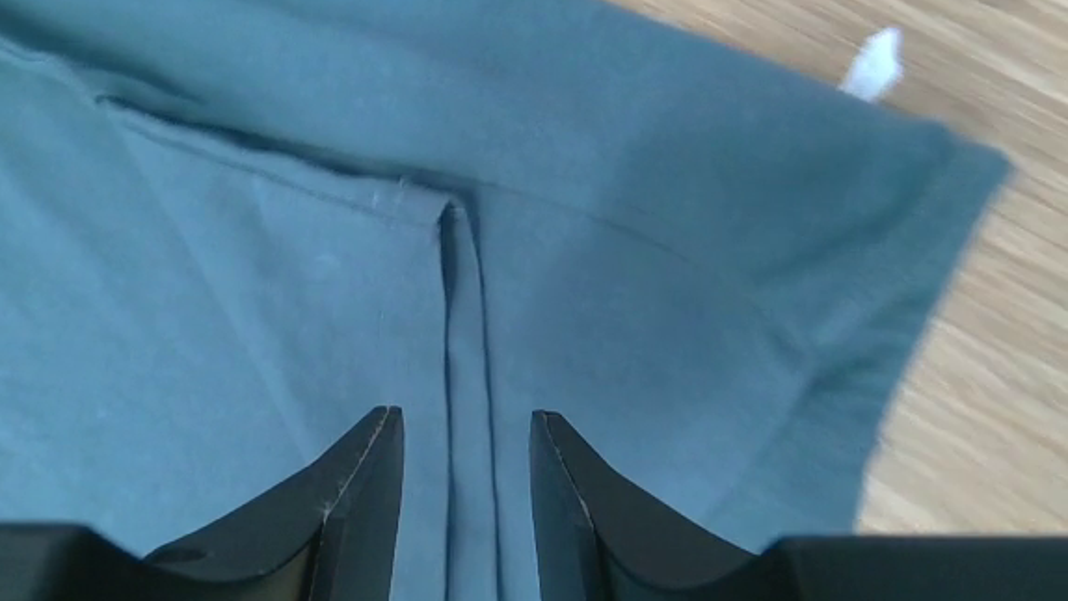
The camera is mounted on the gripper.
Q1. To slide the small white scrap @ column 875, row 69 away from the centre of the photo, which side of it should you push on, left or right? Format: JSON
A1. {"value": "left"}

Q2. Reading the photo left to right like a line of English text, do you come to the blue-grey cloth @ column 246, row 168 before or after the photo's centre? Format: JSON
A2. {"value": "before"}

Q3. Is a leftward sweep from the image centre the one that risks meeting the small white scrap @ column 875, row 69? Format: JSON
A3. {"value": "no"}

